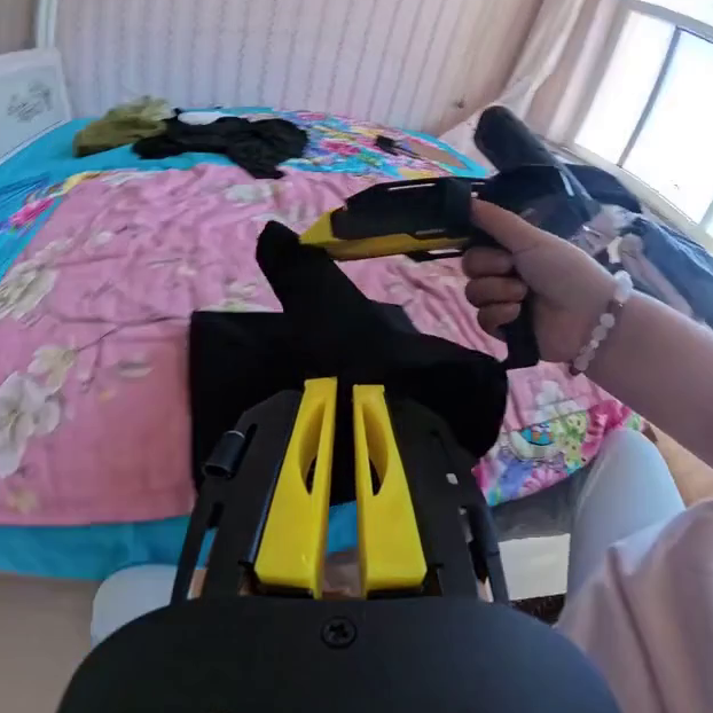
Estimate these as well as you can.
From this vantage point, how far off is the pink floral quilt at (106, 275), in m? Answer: About 0.473 m.
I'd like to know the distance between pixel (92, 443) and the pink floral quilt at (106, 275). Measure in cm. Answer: About 33.7 cm.
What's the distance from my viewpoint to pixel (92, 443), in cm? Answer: About 29.7 cm.
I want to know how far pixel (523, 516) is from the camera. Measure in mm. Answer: About 728 mm.
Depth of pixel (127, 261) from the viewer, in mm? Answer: About 509 mm.
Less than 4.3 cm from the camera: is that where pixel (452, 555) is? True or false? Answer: False.
